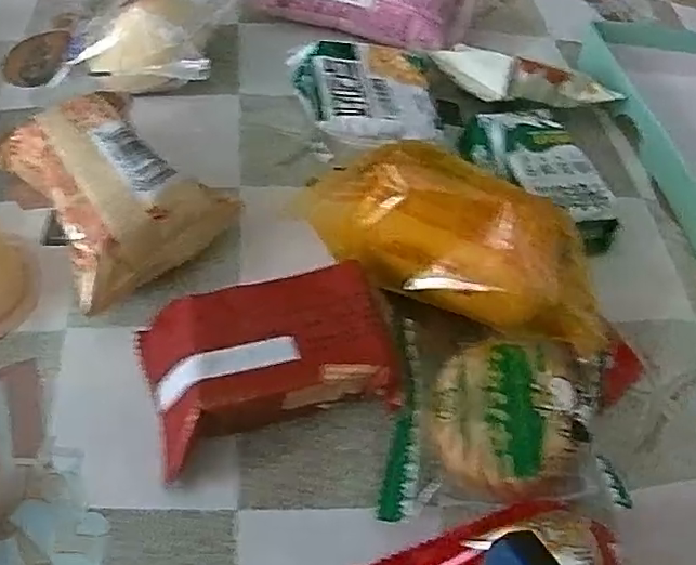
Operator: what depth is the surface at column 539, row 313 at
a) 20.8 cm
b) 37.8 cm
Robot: a
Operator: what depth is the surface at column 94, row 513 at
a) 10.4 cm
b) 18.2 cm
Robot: b
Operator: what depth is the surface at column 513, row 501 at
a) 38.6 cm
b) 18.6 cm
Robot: b
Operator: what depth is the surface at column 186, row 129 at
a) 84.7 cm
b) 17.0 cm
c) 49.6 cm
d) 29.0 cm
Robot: d
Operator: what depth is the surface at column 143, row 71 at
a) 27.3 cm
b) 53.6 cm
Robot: a
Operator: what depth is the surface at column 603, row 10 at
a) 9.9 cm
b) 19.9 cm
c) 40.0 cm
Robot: c
